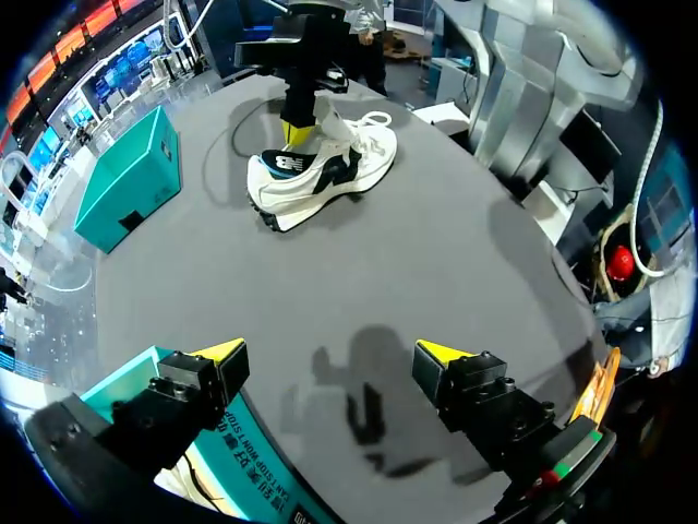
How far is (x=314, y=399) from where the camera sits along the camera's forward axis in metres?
0.260

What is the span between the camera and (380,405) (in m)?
0.252

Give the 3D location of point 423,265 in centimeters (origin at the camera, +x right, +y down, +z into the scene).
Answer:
(12.3, 0.9, 32.8)

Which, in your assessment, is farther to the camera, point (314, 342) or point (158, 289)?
point (158, 289)

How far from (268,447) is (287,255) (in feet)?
0.934

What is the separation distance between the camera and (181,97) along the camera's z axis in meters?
2.715

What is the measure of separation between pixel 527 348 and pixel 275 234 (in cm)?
45.7

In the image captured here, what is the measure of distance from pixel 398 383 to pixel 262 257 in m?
0.272

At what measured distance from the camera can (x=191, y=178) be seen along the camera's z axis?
17.70 inches

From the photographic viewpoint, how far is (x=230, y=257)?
35.3 centimetres

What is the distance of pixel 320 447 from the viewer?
0.754ft

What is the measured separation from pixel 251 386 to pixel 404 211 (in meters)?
0.359

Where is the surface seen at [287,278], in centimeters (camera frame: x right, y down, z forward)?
(-7.8, 2.8, 33.3)

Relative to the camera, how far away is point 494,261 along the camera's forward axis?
0.321m

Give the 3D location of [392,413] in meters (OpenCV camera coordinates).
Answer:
(0.067, 0.199, 0.246)

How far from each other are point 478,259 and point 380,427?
290 millimetres

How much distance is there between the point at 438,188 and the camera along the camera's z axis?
0.387m

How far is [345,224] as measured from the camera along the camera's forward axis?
14.37 inches

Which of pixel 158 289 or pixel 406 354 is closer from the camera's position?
pixel 406 354

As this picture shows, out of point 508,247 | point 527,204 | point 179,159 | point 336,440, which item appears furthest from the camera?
point 527,204

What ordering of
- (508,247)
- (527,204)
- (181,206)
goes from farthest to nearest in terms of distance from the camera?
(527,204)
(181,206)
(508,247)

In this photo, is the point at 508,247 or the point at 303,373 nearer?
the point at 303,373

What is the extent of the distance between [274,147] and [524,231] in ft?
1.818
